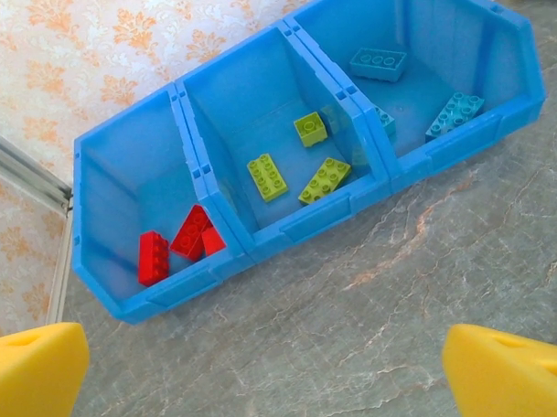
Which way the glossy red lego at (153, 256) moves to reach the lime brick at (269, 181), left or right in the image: right.
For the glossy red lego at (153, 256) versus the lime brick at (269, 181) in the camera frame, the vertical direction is down.
